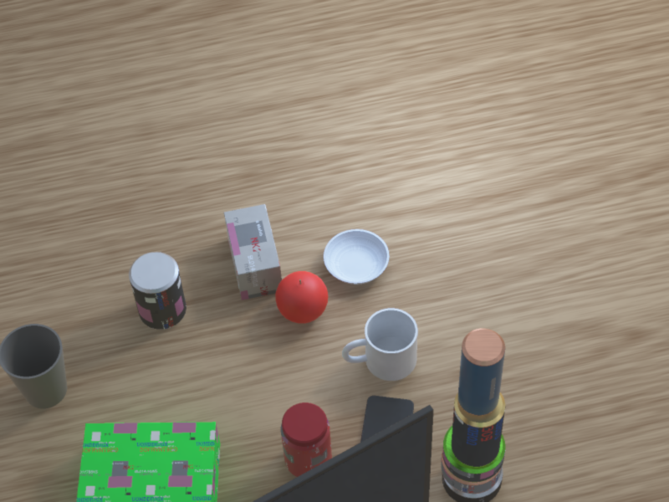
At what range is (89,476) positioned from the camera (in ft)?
6.484

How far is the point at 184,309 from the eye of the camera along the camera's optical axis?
219.0 centimetres

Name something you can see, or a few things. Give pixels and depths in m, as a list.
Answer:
- can [481,371]: 1.737 m
- box [252,251]: 2.182 m

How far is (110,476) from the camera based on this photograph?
6.481 feet

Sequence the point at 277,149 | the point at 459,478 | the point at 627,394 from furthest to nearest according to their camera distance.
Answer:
the point at 277,149 → the point at 627,394 → the point at 459,478

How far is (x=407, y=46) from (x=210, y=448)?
2.866ft

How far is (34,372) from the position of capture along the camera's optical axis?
2142 mm

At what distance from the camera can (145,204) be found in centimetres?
233.0

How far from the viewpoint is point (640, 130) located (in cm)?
238.7

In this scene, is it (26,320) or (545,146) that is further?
(545,146)

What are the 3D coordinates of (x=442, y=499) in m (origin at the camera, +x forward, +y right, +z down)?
(2.013, 0.153, 0.350)

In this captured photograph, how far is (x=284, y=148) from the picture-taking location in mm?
2388

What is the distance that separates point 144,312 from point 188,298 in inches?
3.58

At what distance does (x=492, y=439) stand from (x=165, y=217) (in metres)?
0.723

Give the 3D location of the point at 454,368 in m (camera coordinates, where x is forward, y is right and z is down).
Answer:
(2.134, 0.180, 0.176)

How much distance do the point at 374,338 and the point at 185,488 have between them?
0.379m

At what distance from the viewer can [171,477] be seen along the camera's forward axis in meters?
1.972

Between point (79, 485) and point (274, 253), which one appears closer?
point (79, 485)
